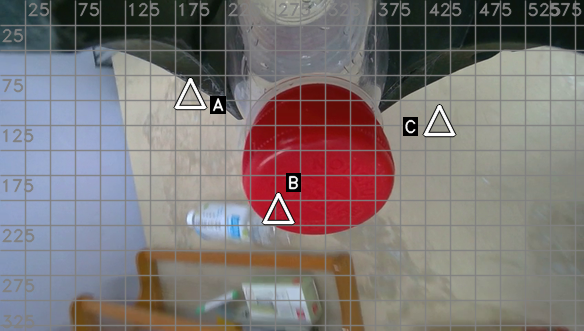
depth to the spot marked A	55.8 centimeters
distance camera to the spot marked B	8.7 centimeters
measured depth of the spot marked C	34.5 centimeters
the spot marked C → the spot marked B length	32.0 centimeters
